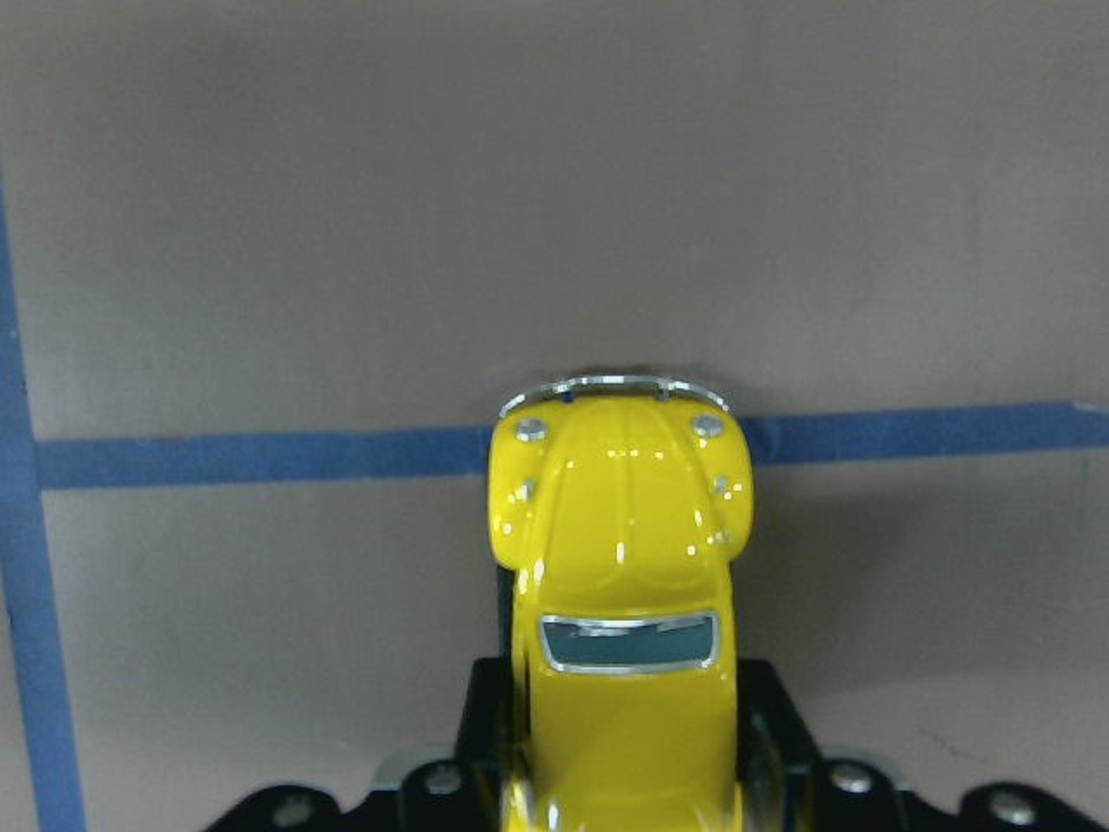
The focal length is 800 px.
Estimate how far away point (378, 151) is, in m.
0.156
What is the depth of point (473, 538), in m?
0.168
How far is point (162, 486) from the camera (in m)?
0.164
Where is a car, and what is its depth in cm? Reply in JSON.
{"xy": [621, 486], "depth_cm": 14.1}
